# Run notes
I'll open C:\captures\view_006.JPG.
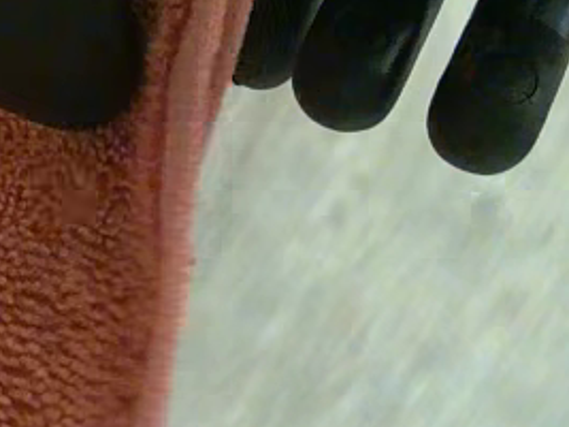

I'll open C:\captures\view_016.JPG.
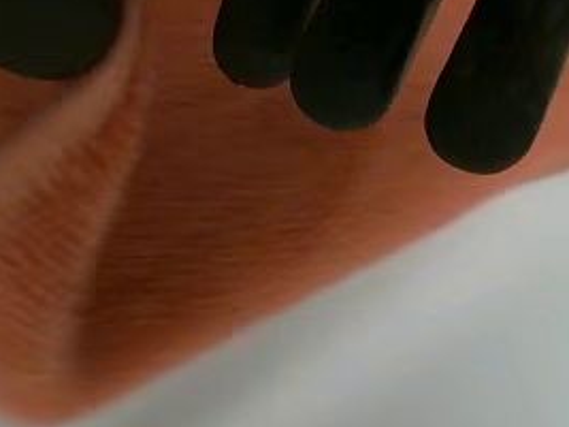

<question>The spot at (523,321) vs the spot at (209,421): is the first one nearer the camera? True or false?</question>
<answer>False.</answer>
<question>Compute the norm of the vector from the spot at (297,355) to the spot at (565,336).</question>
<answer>9.3 cm</answer>
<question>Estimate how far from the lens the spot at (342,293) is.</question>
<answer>Roughly 22.9 cm from the viewpoint.</answer>
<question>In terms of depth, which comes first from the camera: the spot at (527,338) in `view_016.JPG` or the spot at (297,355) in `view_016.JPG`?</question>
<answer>Going with the spot at (297,355) in `view_016.JPG`.</answer>
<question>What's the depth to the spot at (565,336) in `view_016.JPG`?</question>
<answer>Somewhere near 26.6 cm.</answer>
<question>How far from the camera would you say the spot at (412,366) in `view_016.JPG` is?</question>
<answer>The spot at (412,366) in `view_016.JPG` sits about 24.0 cm away.</answer>
